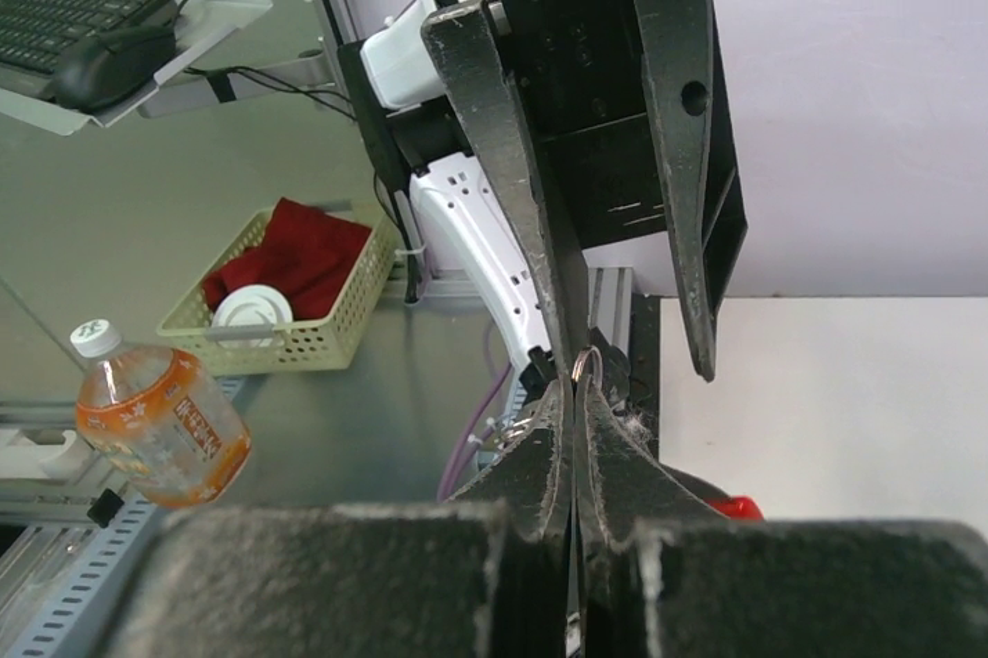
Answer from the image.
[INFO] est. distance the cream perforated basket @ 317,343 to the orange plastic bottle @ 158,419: 19.6 cm
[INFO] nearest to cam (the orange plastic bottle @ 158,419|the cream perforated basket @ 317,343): the orange plastic bottle
